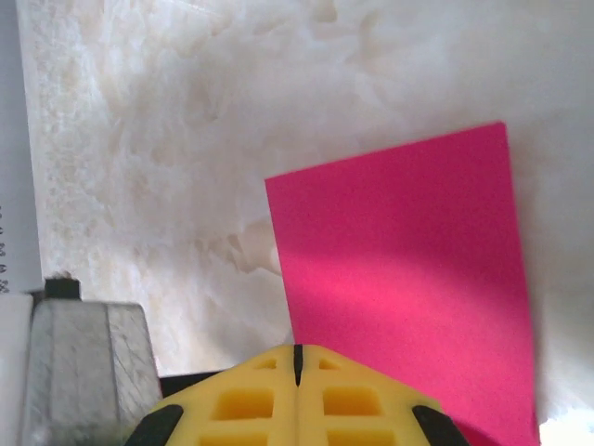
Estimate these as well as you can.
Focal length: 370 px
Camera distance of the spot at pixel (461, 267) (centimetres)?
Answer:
The depth is 11.3 cm.
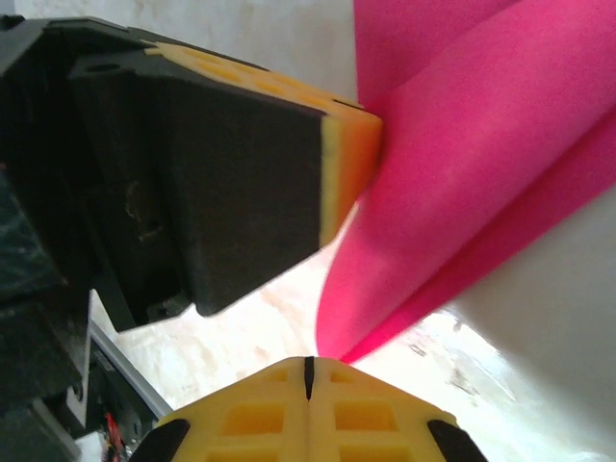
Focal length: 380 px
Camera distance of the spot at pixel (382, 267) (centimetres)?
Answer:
The depth is 11.1 cm.
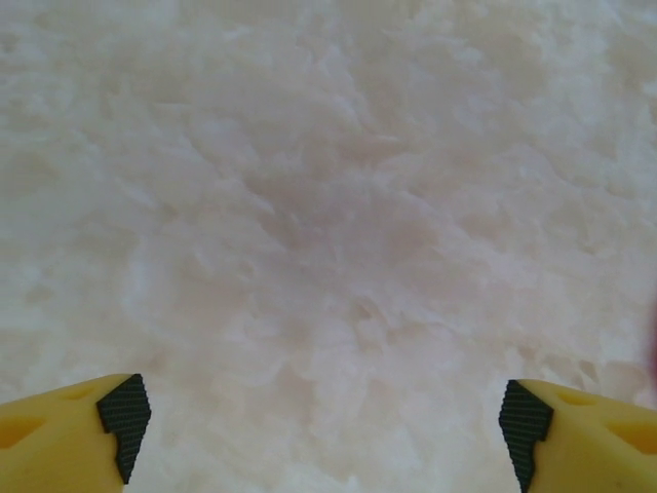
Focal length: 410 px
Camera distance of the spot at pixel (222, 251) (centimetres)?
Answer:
The depth is 22.5 cm.
